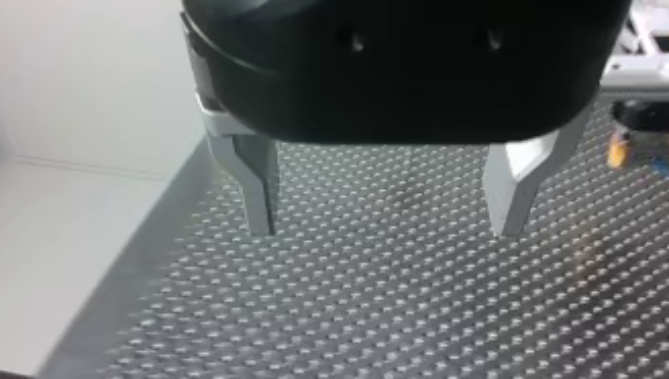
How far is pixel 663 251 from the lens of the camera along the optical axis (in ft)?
1.975

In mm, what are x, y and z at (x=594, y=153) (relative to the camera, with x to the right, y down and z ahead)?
(310, -43, 739)

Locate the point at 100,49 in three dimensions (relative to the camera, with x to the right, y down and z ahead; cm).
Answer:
(-61.6, -36.9, 164.5)

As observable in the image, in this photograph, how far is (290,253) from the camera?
603 millimetres

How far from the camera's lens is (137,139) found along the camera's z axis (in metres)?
1.796

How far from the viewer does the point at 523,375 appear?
490 mm

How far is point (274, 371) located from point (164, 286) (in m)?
0.143

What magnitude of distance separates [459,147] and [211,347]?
392 millimetres

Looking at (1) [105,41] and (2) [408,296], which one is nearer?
(2) [408,296]

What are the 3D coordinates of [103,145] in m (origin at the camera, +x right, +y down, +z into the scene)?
(-0.684, -0.130, 1.842)

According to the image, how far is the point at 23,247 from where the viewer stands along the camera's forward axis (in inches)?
66.55

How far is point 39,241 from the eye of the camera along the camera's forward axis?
171.0 cm

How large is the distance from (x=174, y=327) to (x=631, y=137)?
460mm

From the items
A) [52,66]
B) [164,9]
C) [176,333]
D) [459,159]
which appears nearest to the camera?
[176,333]

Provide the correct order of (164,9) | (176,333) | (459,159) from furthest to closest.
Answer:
1. (164,9)
2. (459,159)
3. (176,333)

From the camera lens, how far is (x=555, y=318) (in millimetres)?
536

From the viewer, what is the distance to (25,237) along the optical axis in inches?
67.90

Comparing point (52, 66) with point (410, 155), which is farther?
point (52, 66)

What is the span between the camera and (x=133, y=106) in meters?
1.730

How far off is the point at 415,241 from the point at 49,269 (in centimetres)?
131.1

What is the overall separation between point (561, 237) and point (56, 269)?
139.5 cm

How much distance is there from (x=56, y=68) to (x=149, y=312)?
1384mm

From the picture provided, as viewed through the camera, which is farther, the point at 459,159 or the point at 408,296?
the point at 459,159
